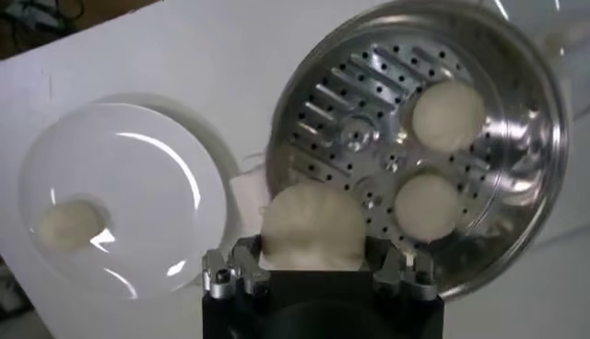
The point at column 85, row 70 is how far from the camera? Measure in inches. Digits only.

17.8

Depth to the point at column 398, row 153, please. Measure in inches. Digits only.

14.0

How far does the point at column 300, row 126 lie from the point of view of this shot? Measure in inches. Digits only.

13.5

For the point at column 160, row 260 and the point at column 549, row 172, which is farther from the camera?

point at column 160, row 260

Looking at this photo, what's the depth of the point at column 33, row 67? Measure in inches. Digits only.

17.6

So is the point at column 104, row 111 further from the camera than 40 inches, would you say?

No.

